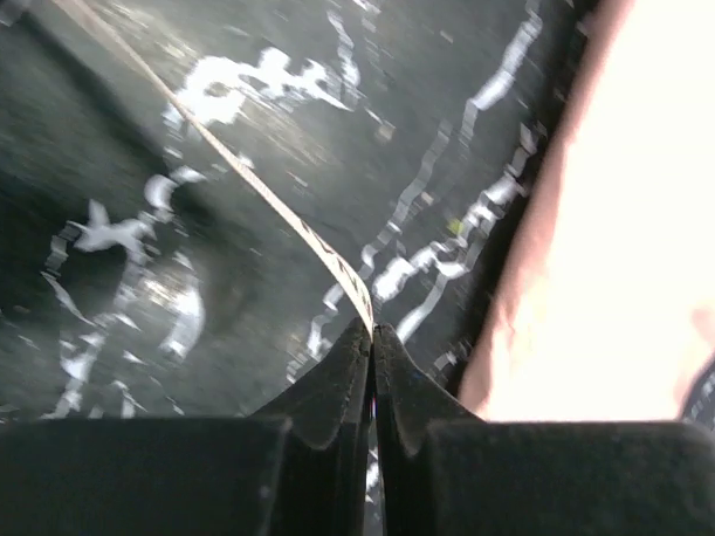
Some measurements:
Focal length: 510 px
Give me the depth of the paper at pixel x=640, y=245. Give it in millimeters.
274 mm
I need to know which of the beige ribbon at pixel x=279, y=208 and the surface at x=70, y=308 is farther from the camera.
the beige ribbon at pixel x=279, y=208
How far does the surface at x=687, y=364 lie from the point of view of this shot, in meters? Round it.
0.34 m
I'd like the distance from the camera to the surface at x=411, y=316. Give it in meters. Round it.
0.24 m
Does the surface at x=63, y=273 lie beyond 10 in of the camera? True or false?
false
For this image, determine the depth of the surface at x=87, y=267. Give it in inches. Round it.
6 in
